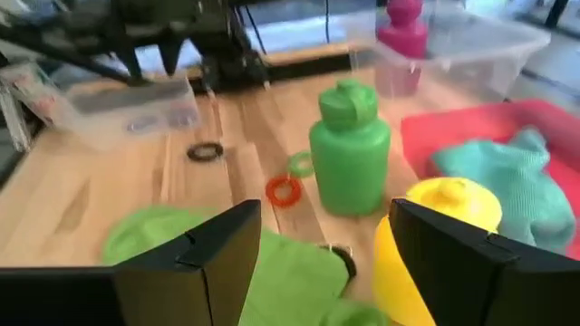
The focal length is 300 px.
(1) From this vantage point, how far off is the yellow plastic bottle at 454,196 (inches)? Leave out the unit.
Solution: 6.5
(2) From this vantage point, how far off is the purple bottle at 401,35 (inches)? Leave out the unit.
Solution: 17.0
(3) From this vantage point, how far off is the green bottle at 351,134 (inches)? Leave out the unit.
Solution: 10.4
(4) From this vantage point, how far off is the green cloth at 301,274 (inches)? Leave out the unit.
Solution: 11.7
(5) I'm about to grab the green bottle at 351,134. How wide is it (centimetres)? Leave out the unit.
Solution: 7.3
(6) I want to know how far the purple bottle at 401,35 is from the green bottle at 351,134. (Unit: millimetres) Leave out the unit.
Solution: 257
